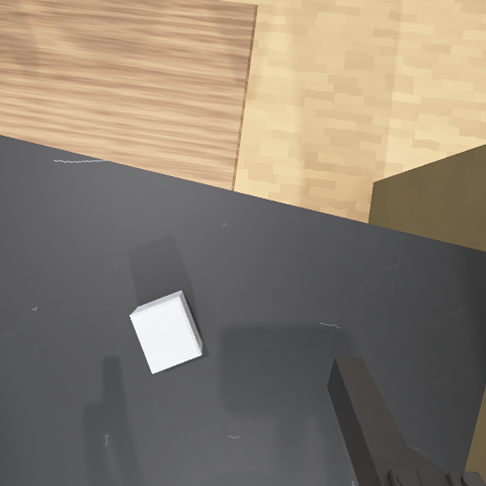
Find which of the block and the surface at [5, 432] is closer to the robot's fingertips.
the block
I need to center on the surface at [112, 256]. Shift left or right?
left
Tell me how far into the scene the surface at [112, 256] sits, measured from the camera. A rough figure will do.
11 inches
